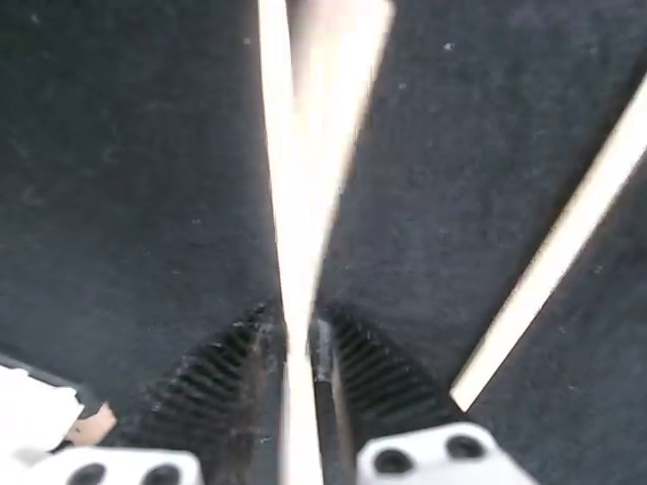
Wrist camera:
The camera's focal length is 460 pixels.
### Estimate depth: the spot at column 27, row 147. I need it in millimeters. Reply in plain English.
From the lens, the spot at column 27, row 147 is about 114 millimeters away.

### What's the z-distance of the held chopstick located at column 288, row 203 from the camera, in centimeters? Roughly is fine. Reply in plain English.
The held chopstick located at column 288, row 203 is at a depth of 11 centimeters.

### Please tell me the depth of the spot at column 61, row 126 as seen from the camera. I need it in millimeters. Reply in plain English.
The spot at column 61, row 126 sits 109 millimeters from the camera.

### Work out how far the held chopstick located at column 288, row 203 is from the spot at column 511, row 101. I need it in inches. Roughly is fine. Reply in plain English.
A string stretched from the held chopstick located at column 288, row 203 to the spot at column 511, row 101 would measure 2 inches.

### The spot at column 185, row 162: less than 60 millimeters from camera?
no

